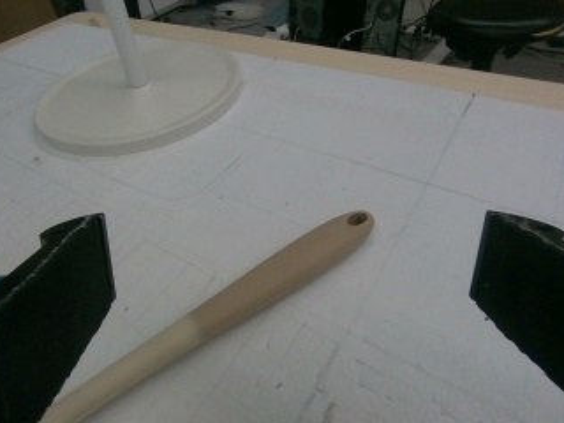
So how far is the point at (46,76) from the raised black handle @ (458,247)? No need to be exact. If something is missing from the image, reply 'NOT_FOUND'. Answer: NOT_FOUND
